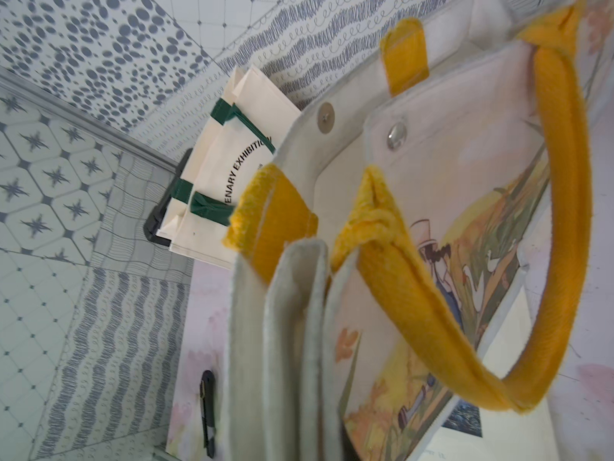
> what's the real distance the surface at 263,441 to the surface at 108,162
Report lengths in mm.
Roughly 840 mm.
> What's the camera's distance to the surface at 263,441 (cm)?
About 6.0 cm.
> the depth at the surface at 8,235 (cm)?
About 49.2 cm from the camera.
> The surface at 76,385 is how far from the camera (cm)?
Its depth is about 54.6 cm.
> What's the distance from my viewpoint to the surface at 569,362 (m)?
That's 0.322 m.
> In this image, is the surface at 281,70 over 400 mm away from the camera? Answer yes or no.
yes
